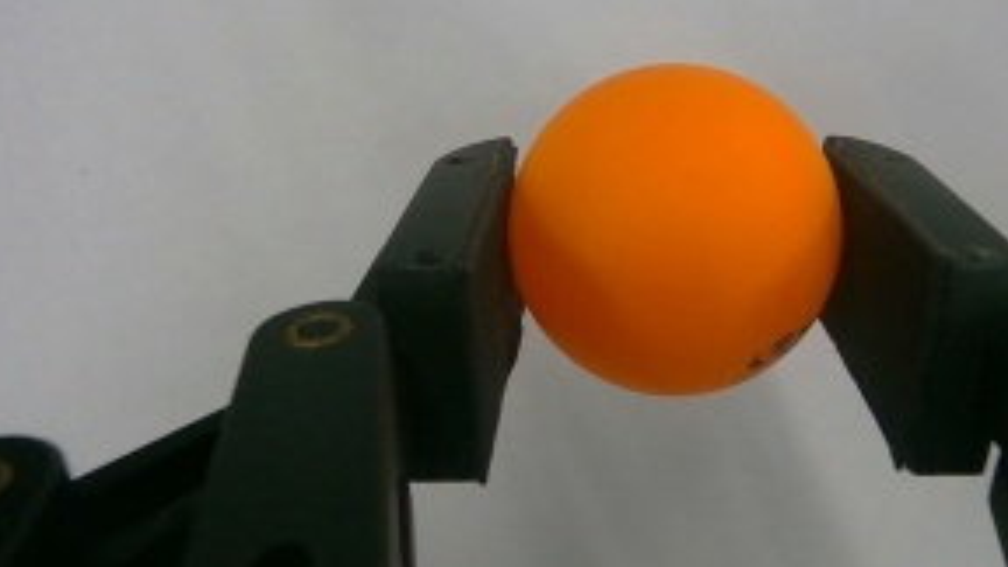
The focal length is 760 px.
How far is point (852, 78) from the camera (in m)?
0.181
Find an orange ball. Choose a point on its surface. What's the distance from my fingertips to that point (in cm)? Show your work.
Where the fingertips would meet: pixel (674, 261), depth ≈ 11.2 cm
Orange ball: pixel (673, 215), depth ≈ 8.8 cm
Forward = object depth - fingertip depth = 8.8 - 11.2 = -2.4 cm
Right of the fingertips ≈ -0.2 cm
Down from the fingertips ≈ -0.7 cm
Total distance = √(forward² + right² + down²) = √((-2.4)² + (-0.2)² + (-0.7)²) = 2.5 cm
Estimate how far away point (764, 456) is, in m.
0.174
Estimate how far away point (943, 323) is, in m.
0.076
